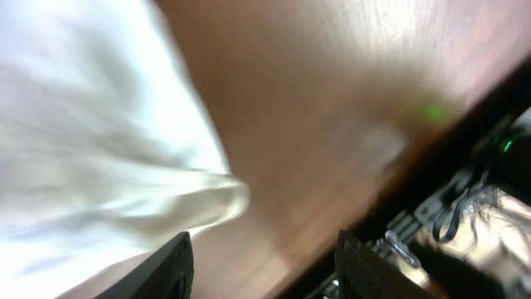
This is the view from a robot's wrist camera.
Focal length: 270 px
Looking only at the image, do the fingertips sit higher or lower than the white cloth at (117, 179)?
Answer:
Lower.
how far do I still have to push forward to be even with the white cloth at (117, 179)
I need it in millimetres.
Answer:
74
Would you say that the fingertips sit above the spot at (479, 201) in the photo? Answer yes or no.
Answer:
No.
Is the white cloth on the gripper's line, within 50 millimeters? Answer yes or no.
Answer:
No.
